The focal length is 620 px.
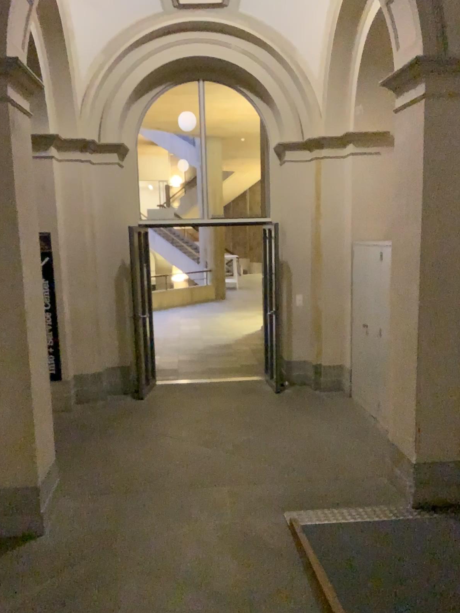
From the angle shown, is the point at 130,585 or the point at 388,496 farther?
the point at 388,496

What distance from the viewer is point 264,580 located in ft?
11.7

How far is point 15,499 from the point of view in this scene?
418cm

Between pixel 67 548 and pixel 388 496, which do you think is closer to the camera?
pixel 67 548

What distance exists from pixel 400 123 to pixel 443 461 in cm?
244

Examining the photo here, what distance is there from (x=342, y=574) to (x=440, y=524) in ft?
3.30

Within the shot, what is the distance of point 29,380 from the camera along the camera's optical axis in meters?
4.14

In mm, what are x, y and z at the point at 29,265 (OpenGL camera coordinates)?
(-1342, 277, -4162)

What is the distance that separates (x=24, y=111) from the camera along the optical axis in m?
4.10

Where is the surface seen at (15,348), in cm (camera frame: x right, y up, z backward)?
(-143, -28, -411)

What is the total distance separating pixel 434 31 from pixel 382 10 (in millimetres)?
578

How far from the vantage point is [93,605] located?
3370 mm

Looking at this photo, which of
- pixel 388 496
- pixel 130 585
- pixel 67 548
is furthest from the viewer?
pixel 388 496

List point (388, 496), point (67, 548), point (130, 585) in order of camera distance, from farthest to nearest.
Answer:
point (388, 496), point (67, 548), point (130, 585)

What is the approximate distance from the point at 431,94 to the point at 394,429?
2468mm

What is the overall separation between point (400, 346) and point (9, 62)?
3.26 metres

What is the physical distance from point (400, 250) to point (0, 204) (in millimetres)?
2741

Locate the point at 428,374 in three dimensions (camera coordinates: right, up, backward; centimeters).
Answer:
(141, -49, -435)

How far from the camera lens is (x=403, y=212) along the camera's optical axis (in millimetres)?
4365

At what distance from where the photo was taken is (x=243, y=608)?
3303 mm

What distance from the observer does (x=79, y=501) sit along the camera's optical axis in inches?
183

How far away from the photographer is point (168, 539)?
13.3 feet
